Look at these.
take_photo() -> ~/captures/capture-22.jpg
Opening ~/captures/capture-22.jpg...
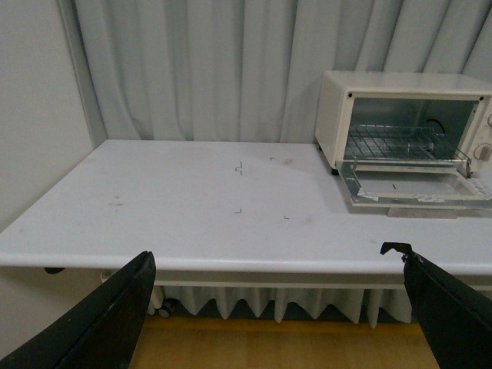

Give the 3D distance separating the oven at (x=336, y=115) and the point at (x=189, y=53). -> 37.8 cm
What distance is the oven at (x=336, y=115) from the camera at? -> 62.7 cm
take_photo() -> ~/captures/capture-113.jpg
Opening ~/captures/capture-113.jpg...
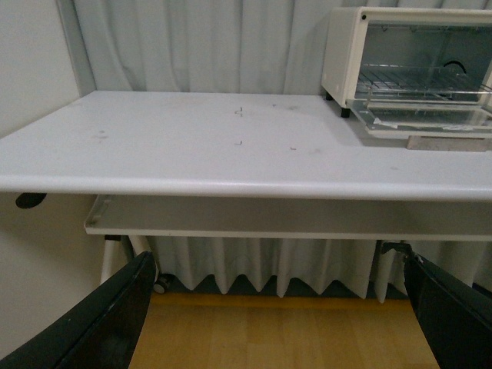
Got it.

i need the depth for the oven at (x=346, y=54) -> 57.5 cm
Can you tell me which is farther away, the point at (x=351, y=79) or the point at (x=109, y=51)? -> the point at (x=109, y=51)
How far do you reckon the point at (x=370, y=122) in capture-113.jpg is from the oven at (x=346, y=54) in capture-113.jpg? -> 16.6 cm
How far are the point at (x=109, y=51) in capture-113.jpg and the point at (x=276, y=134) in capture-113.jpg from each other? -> 47.9 cm
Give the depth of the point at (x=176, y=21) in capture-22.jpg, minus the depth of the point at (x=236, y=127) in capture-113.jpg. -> 9.8 cm
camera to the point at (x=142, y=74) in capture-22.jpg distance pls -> 76.0 cm
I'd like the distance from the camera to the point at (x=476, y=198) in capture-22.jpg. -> 54.7 cm
